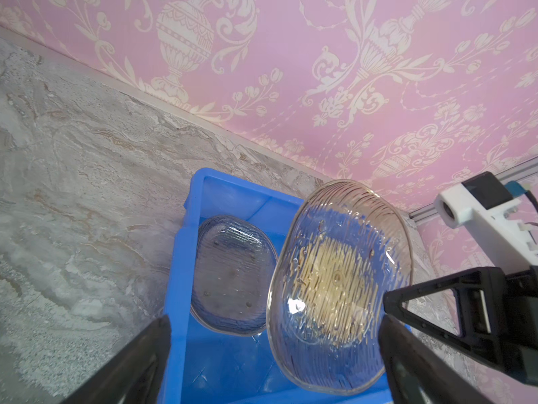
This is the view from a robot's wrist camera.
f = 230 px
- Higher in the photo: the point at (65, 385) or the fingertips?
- the fingertips
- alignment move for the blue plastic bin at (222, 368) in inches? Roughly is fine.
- left 2 inches, then down 8 inches
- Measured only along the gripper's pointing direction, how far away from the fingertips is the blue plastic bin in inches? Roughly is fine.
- 4 inches
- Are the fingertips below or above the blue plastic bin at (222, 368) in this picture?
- above
